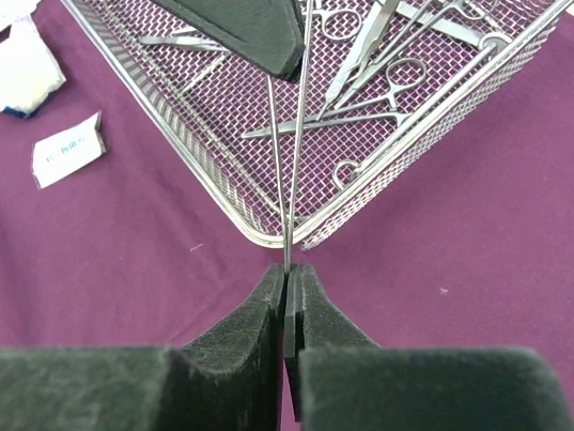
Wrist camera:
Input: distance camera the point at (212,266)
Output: 306 millimetres
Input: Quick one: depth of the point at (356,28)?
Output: 317 millimetres
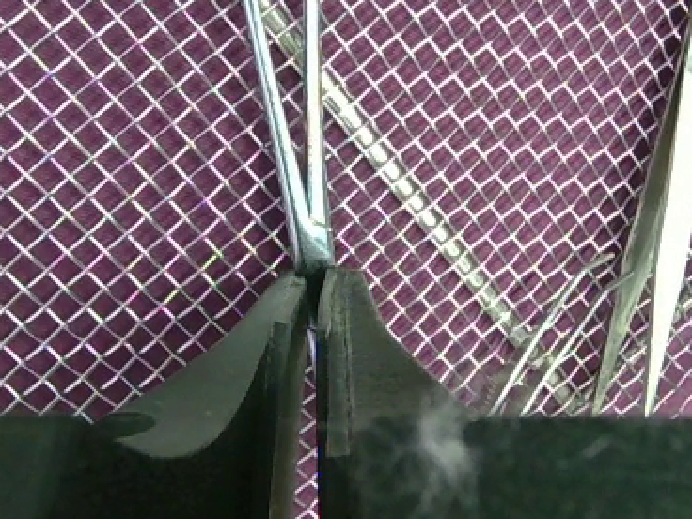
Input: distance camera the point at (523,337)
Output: 179 millimetres
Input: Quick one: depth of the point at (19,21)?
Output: 124 millimetres
